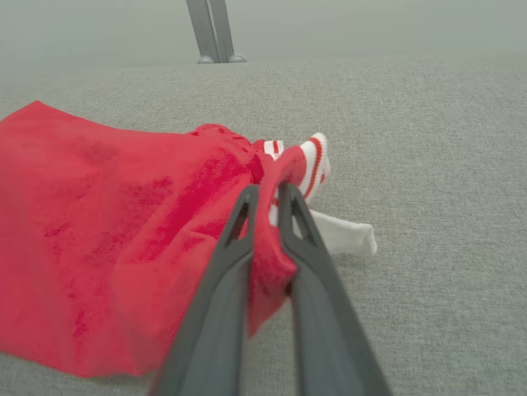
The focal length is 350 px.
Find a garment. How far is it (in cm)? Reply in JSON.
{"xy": [39, 258], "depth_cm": 19.3}
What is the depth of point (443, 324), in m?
0.19
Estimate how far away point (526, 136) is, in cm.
28.3
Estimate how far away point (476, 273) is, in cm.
20.4
